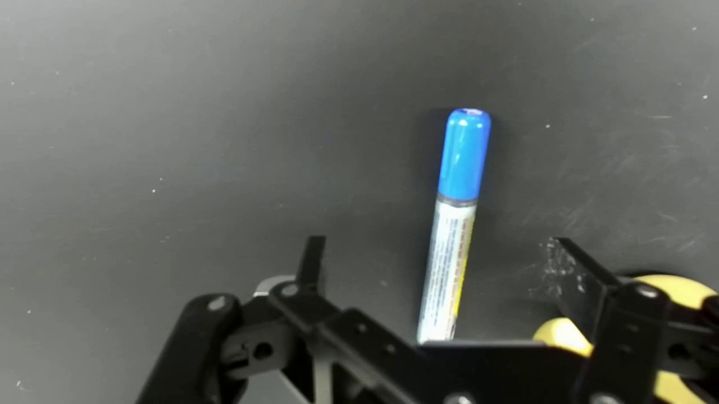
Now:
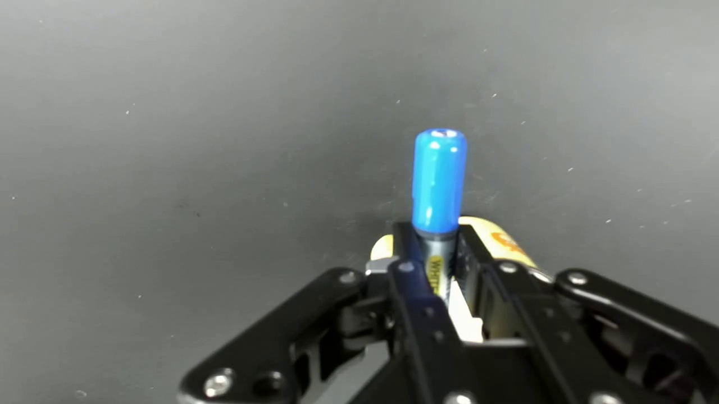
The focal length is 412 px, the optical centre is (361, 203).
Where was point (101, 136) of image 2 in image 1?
[128, 226]
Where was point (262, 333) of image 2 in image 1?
on the gripper
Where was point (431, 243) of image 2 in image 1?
moved
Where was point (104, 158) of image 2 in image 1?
[136, 253]
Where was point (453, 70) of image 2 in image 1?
[642, 69]
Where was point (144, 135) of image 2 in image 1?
[184, 219]
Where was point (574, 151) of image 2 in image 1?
out of view
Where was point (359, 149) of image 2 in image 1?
[489, 202]
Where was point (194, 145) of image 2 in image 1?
[253, 224]
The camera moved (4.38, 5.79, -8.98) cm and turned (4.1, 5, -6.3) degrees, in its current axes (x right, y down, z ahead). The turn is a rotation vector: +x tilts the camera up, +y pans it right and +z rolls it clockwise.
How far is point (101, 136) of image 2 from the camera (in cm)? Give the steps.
In image 1: (128, 226)
Lens distortion: small
Without the rotation = (128, 226) rotated by (-4.1, -5, 6.3) degrees = (74, 228)
Disparity in y = 228 - 136 = 92 px
Pixels from centre = 228 - 203 = 25 px
Depth = (focal length * move down - pixels from centre * move ahead) / disparity = (412 * 5.79 - 25 * (-8.98)) / 92 = (2385.48 - (-224.5)) / 92 = 2609.98 / 92 = 28.4 cm
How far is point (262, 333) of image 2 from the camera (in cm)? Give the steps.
In image 1: it moves with the camera, so can't triangulate
Estimated depth ~ 9.7 cm
